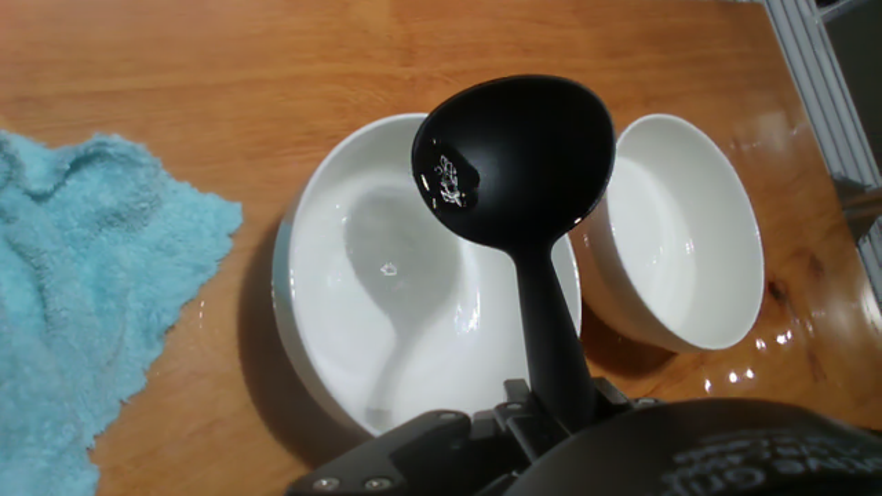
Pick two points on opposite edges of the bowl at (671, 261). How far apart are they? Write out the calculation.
True span: about 18.2 cm
Edge pixels: (671, 116), (671, 349)
Apparent span = 349 - 116 = 233 px
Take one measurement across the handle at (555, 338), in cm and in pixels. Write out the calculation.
True span: about 1.4 cm
Edge pixels: (525, 348), (575, 332)
Apparent span = sqrt((575 - 525)^2 + (348 - 332)^2) = 52 px
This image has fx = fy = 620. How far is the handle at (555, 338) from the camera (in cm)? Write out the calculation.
Depth = focal length * true span / apparent span = 620 * 1.4 / 52 = 16.7 cm
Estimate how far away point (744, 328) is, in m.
0.472
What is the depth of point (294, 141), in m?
0.386
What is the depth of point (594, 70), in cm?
58.1
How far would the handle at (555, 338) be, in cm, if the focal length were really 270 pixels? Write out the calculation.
Depth = focal length * true span / apparent span = 270 * 1.4 / 52 = 7.3 cm
